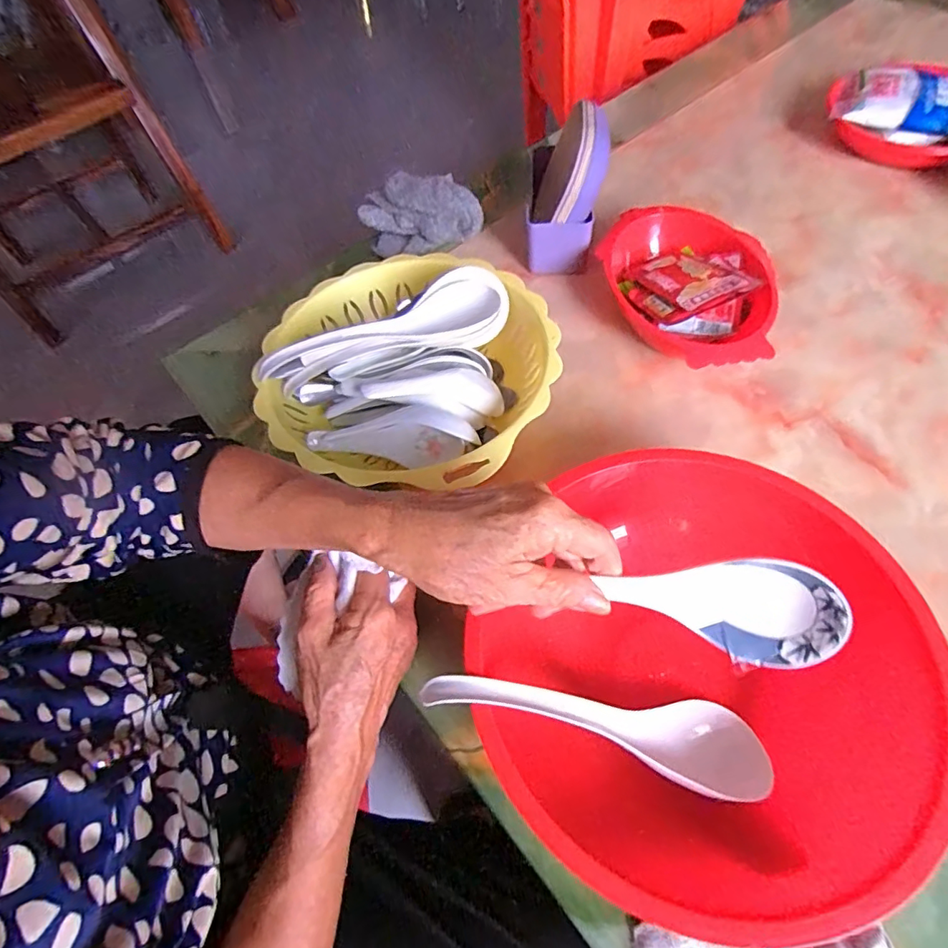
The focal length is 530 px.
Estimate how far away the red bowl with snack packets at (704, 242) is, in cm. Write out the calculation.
Edges: (606, 282), (777, 283)
Physical size ≈ 16.4 cm
Size in the image = sqrt((777 - 606)^2 + (283 - 282)^2) = 171 px
Distance from the camera = focal length * physical size / size in the image = 530 * 16.4 / 171 = 50.8 cm
